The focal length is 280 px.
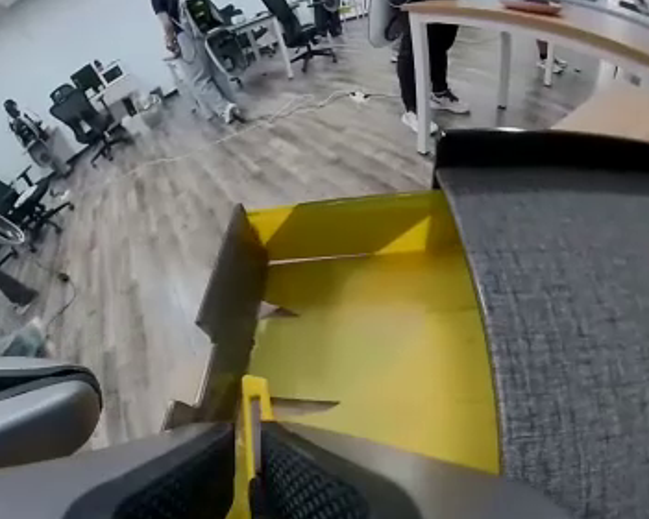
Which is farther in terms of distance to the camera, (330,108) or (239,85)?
(239,85)

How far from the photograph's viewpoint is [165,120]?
3.142 metres

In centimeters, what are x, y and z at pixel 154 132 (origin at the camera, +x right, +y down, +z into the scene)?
(-206.9, -169.5, 296.3)

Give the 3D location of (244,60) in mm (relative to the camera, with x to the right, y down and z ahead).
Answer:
(-594, -1757, 2102)

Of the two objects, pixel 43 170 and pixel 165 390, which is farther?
pixel 43 170

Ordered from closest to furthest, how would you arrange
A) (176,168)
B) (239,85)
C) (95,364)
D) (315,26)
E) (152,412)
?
(152,412) → (95,364) → (176,168) → (315,26) → (239,85)

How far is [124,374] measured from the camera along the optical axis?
943mm

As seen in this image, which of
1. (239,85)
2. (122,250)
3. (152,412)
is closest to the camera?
(152,412)

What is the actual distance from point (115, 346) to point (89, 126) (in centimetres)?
298.3

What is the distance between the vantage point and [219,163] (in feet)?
6.314

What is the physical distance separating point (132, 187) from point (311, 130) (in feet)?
5.327

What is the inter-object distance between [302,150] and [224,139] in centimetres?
87.0

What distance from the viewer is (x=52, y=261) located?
1628mm

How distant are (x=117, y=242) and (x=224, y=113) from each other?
1611 millimetres

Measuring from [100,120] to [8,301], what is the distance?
232.4cm

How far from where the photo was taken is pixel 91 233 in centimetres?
174.0

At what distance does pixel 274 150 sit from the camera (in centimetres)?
185.4

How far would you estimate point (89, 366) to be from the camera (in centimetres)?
97.3

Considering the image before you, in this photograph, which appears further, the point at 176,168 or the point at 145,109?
the point at 145,109

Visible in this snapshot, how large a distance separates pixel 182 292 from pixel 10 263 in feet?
9.581

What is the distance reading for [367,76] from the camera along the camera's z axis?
2.451 metres

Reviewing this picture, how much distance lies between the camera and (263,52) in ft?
13.990

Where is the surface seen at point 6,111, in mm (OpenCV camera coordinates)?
(-4271, -2308, 2086)
